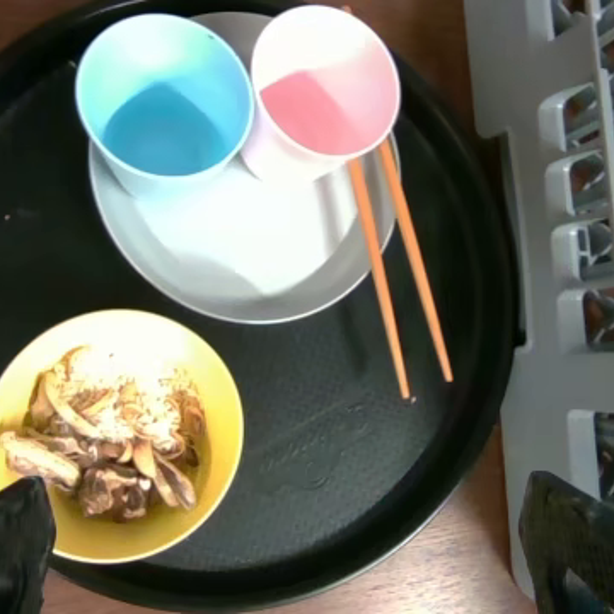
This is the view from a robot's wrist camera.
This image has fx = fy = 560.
Q1. Holding the blue cup still, which way must the gripper be shifted, left or right as the camera sees it, to end up at the blue cup?
A1. left

Q2. To bring the blue cup within the gripper's grasp, should the gripper travel toward the camera image's right side?
A2. no

